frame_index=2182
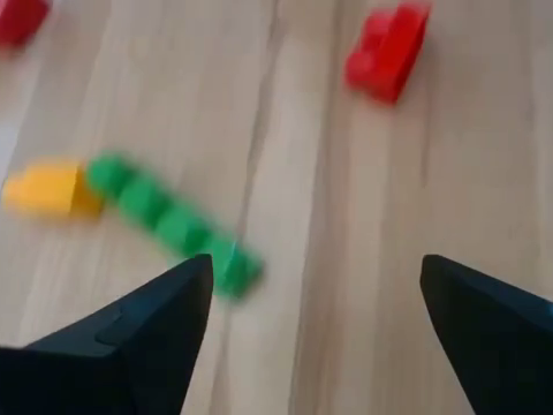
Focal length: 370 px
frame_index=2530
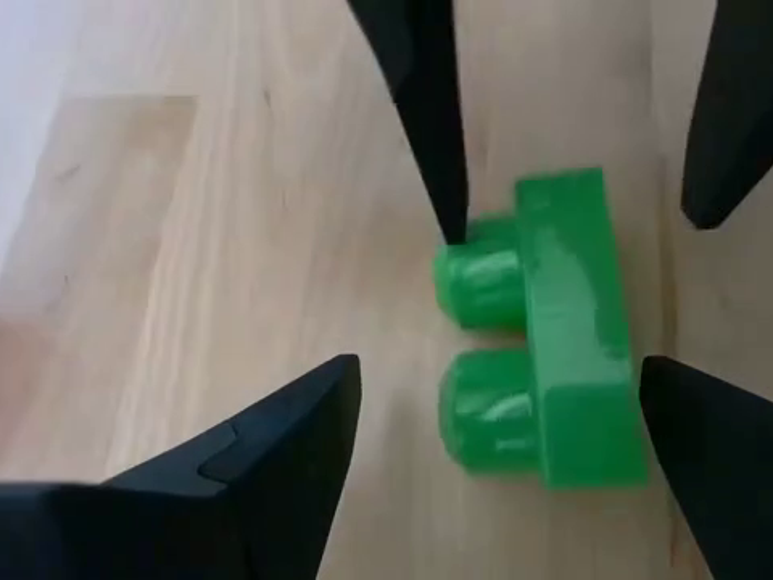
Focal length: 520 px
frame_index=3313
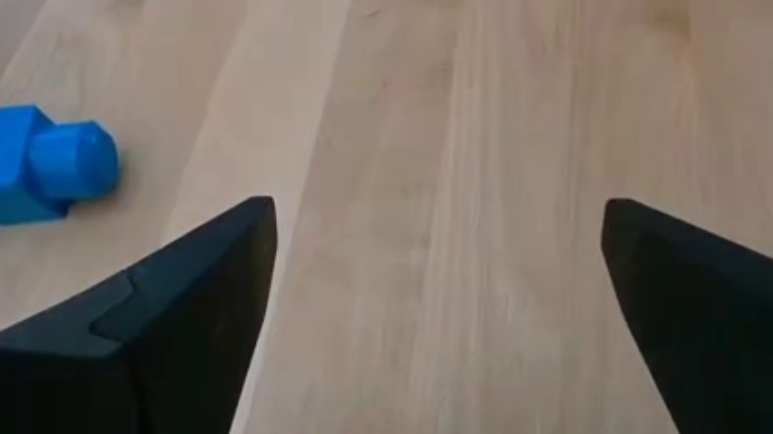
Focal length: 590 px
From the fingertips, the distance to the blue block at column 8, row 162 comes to 158 mm.
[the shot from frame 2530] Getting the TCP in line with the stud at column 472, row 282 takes 6 mm to the left and 19 mm up.
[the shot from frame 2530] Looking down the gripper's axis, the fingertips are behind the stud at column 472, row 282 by 13 mm.
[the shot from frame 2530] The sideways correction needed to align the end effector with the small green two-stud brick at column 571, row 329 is 12 mm to the right.
